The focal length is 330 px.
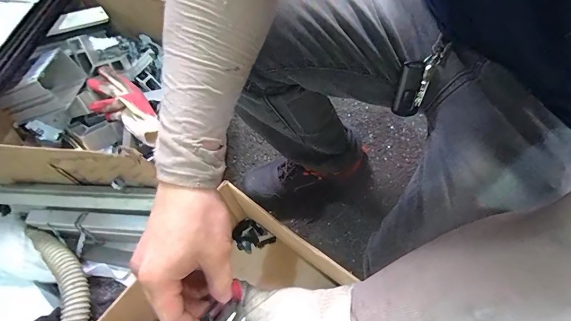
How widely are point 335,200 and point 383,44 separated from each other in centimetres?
41.6

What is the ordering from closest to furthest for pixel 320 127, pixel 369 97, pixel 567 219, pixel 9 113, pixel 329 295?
pixel 567 219 < pixel 329 295 < pixel 369 97 < pixel 320 127 < pixel 9 113

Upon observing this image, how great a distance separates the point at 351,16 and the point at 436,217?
0.25 m

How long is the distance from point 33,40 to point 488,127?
2.726 ft

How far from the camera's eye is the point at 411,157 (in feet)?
2.59

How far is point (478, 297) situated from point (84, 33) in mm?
975

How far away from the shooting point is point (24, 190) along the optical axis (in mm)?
681

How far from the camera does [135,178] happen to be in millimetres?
661

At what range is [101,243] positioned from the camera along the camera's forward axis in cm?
74.6

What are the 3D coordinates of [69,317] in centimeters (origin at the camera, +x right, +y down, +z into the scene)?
(-39.2, 28.6, 60.8)

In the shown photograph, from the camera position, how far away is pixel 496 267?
250 millimetres

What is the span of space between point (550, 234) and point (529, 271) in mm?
32

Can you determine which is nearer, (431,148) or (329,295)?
(329,295)

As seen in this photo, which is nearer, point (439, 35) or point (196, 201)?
point (196, 201)

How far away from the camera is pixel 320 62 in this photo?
39.7 centimetres

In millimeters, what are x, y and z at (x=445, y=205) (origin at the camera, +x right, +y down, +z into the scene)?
(177, 49, 356)

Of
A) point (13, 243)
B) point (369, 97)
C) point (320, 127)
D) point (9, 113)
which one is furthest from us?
point (9, 113)

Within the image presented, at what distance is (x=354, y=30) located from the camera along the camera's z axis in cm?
39.5

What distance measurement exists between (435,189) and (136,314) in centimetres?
55.0

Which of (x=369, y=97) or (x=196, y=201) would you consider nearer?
(x=196, y=201)

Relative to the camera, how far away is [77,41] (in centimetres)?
81.8

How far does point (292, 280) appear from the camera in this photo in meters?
0.66

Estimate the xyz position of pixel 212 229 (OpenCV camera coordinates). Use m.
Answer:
(-0.062, 0.059, 0.283)
